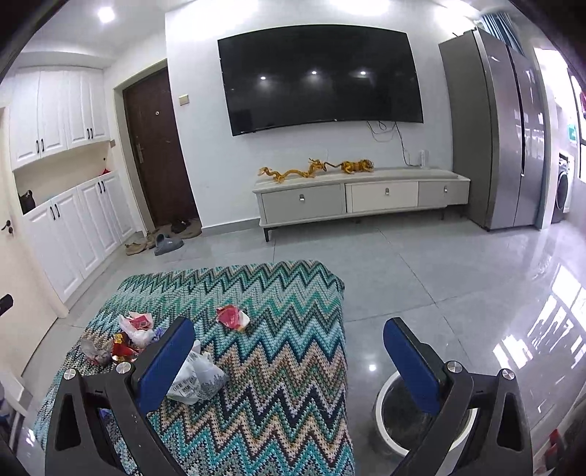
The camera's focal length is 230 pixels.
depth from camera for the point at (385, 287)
Around 1.07 meters

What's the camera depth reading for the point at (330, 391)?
Around 0.24 meters

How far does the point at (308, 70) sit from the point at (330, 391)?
Around 1.84 meters

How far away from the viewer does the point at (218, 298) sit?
Around 0.44 meters

